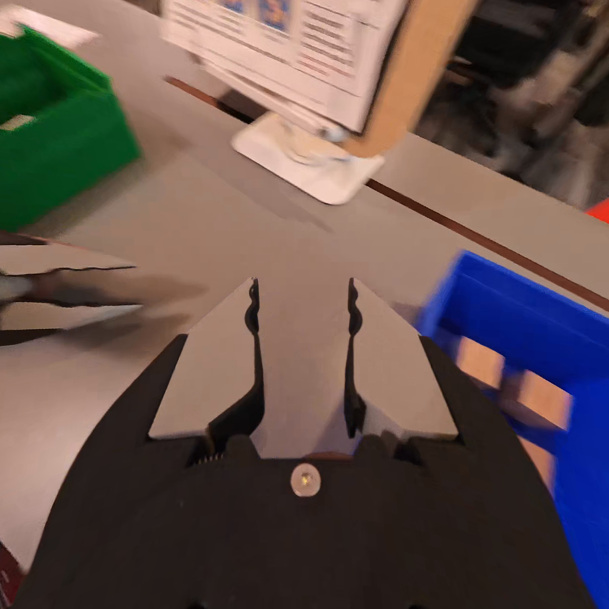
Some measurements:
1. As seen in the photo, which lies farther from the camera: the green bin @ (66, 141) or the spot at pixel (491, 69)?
The spot at pixel (491, 69) is deeper.
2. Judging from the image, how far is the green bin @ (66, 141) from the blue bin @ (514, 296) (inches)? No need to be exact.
About 22 in, straight-line.
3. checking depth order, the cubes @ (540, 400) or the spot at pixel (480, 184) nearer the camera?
The cubes @ (540, 400) is nearer the lens.
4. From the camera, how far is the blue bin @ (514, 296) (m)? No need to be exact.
About 0.26 m from the camera.
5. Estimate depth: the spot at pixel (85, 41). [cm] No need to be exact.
Somewhere near 54 cm.
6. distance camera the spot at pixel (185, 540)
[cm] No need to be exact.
About 4 cm.
